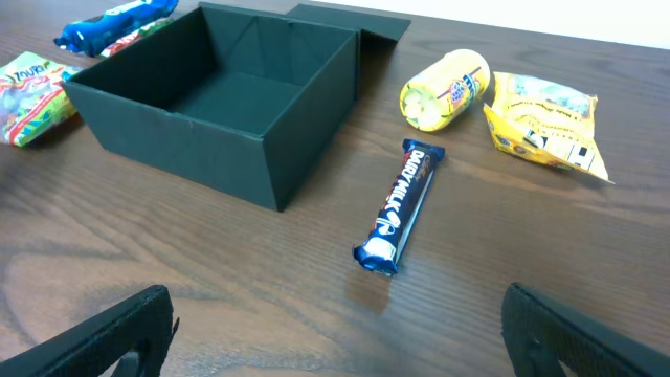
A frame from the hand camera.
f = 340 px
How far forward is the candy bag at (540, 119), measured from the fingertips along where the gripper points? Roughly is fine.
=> About 225mm along the axis.
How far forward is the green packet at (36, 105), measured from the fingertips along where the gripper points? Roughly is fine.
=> About 281mm along the axis.
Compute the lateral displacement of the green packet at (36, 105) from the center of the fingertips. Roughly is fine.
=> Something like 311mm to the left.
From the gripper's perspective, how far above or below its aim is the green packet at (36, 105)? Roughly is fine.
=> That's 3mm up, gripper frame.
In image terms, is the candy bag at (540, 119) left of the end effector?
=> No
